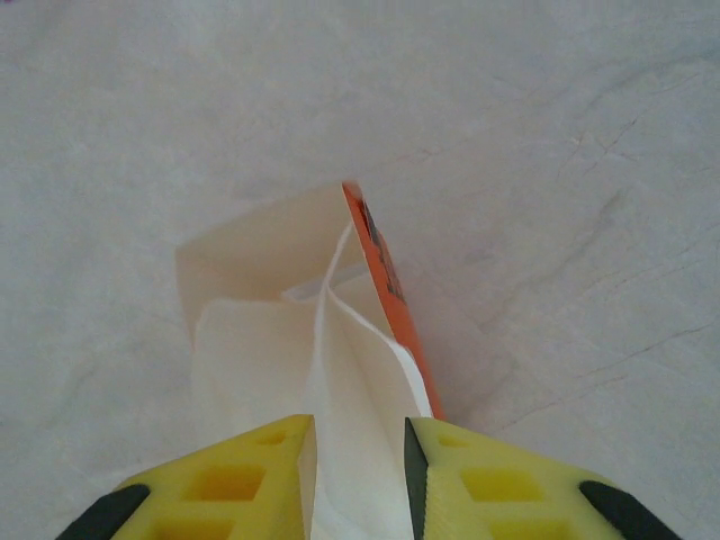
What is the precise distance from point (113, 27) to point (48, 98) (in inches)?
2.34

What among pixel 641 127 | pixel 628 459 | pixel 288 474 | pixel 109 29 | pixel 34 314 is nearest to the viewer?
pixel 288 474

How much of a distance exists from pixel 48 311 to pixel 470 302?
22.8 cm

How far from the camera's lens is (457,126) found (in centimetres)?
23.0

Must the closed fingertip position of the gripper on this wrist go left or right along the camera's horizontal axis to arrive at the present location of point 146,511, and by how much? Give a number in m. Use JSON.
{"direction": "left", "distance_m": 0.029}

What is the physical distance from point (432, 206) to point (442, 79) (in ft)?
0.235

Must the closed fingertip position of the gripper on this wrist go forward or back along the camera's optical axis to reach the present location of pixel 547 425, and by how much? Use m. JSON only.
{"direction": "forward", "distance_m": 0.105}

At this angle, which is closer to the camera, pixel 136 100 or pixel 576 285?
pixel 576 285

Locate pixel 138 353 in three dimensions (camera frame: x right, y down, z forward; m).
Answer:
(-0.114, 0.043, 0.232)

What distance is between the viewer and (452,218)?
22.1 centimetres

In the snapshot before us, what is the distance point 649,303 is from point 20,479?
324 millimetres

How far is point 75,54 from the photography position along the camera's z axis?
27.4cm

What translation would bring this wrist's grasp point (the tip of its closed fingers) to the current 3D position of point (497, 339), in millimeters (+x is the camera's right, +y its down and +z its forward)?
(66, -3, 115)

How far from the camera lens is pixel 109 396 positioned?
9.04 inches

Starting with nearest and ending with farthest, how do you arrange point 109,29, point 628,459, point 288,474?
1. point 288,474
2. point 628,459
3. point 109,29

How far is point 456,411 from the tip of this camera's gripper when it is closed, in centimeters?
12.4

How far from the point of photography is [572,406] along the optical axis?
198mm

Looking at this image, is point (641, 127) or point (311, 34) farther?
point (311, 34)

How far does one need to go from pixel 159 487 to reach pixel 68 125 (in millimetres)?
276

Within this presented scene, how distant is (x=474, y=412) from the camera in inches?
7.99

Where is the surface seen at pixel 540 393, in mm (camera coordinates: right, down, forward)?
(85, 55, 201)

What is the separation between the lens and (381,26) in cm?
24.7

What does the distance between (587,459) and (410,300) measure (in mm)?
105

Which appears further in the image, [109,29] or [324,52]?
[109,29]

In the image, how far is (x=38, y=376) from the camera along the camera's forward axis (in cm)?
23.7

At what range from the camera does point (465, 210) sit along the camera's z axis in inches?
8.70

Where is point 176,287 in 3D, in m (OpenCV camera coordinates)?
(-0.096, 0.008, 0.236)
